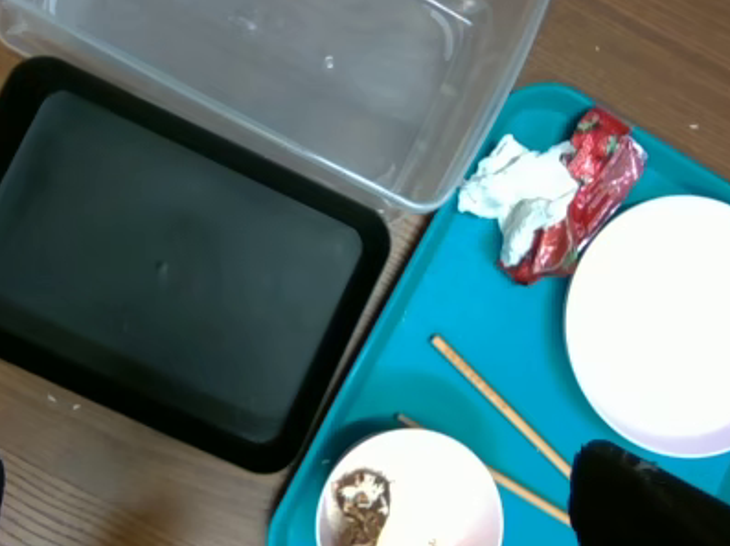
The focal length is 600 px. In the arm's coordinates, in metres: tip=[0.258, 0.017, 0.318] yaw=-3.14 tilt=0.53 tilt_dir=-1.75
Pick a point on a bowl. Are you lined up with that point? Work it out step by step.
Bowl: pixel (444, 491)
Spot straight below the gripper: (236, 334)
Gap right in the image ≈ 0.140 m
Gap up in the image ≈ -0.103 m
Image right, in the arm's axes = (cos(yaw), sin(yaw)) = (cos(-3.14), sin(-3.14)) = (-1.000, -0.002)
Image up, in the arm's axes = (-sin(yaw), cos(yaw)) = (0.002, -1.000)
Move = gap right × image right + gap up × image up = 0.140 × (-1.000, -0.002) + (-0.103) × (0.002, -1.000) = (-0.140, 0.103) m
Goal = tip + move = (0.258, 0.017) + (-0.140, 0.103) = (0.118, 0.120) m
Length of the move = √((-0.140)² + 0.103²) = 0.174 m
Lined up (within 0.02 m)? 0.174 ≥ 0.02, so no
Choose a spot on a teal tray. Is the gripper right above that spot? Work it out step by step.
Teal tray: pixel (456, 298)
Spot straight below the gripper: (236, 334)
Gap right in the image ≈ 0.158 m
Gap up in the image ≈ 0.027 m
Image right, in the arm's axes = (cos(yaw), sin(yaw)) = (cos(-3.14), sin(-3.14)) = (-1.000, -0.002)
Image up, in the arm's axes = (-sin(yaw), cos(yaw)) = (0.002, -1.000)
Move = gap right × image right + gap up × image up = 0.158 × (-1.000, -0.002) + 0.027 × (0.002, -1.000) = (-0.158, -0.027) m
Goal = tip + move = (0.258, 0.017) + (-0.158, -0.027) = (0.100, -0.010) m
Length of the move = √((-0.158)² + (-0.027)²) = 0.160 m
Lined up (within 0.02 m)? 0.160 ≥ 0.02, so no
